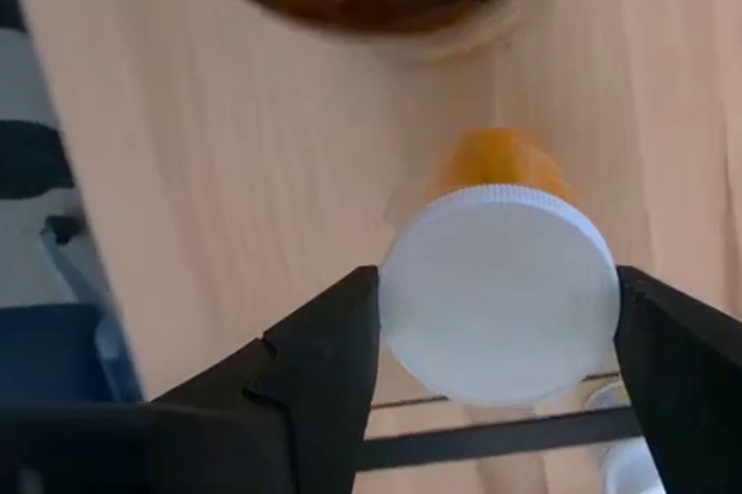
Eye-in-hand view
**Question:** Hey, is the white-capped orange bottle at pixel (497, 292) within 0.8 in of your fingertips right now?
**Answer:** Yes

